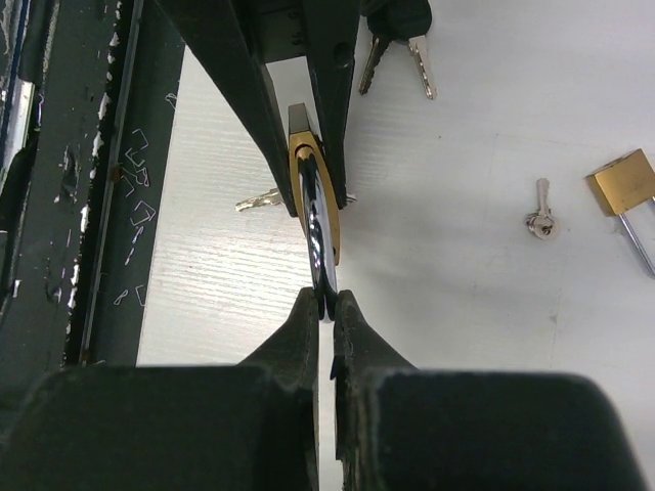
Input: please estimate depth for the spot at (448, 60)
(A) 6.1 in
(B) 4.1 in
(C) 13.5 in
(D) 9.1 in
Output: D
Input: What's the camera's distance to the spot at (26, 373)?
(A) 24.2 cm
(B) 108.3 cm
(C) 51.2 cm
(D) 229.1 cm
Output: A
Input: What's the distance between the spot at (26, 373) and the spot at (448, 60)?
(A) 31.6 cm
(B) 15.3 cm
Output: A
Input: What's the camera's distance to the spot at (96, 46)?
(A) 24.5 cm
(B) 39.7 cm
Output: A
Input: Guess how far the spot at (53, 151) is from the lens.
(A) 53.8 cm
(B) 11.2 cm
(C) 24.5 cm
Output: C
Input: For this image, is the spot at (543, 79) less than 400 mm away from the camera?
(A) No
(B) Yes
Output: B
